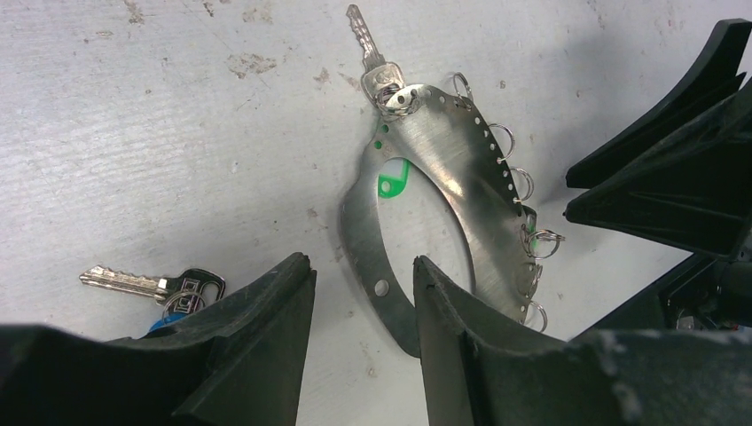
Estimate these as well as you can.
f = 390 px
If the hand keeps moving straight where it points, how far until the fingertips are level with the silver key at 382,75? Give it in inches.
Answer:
Estimated 4.3 inches.
